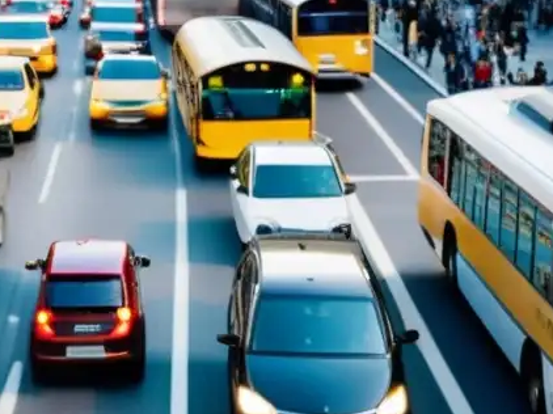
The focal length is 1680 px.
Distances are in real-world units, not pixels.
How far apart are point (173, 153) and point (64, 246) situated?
1443 centimetres

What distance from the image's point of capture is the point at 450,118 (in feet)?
72.7

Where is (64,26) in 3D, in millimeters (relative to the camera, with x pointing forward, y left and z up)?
(59625, 7566, 6442)

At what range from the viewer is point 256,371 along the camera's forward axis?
1509 centimetres

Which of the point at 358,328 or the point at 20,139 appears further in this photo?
the point at 20,139

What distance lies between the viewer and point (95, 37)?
4633 cm

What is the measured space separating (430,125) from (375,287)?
751cm

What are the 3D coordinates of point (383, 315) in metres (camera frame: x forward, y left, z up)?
(15.93, -1.01, -1.02)

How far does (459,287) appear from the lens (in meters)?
21.8

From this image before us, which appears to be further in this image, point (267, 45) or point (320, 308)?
point (267, 45)

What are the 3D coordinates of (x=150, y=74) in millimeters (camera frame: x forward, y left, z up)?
(36372, 2750, 2893)

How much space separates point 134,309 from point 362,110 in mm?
22088

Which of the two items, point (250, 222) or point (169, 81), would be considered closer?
point (250, 222)

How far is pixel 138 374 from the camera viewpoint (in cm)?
1830

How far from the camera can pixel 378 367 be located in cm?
1517

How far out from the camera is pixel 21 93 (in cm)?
3374

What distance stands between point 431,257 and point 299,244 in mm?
7255

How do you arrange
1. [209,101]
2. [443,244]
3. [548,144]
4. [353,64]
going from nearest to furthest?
[548,144]
[443,244]
[209,101]
[353,64]

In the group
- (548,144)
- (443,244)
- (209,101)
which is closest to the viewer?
(548,144)

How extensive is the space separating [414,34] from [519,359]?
112 feet

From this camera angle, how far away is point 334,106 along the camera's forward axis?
132 ft

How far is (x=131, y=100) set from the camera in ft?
116

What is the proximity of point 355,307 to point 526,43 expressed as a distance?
31.8m
